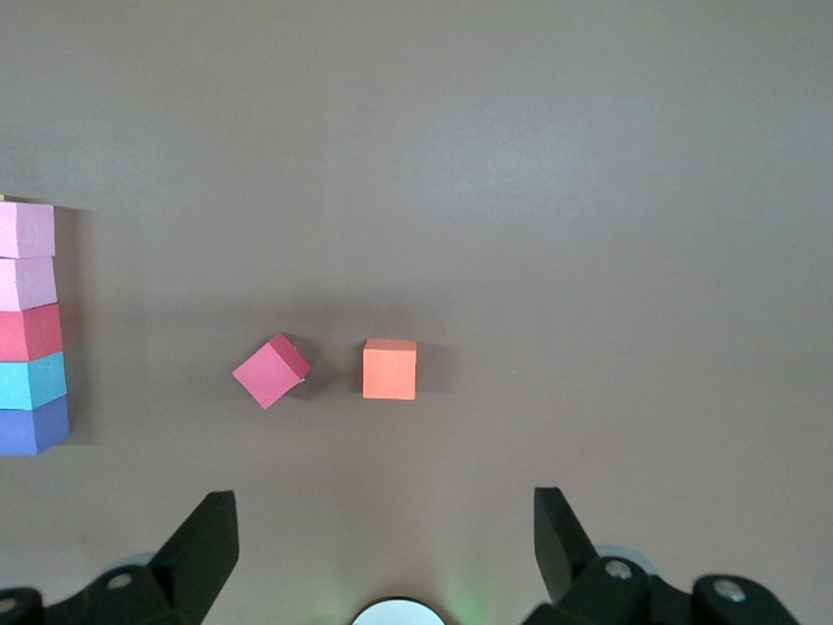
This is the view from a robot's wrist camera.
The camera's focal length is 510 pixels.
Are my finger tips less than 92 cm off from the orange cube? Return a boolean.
true

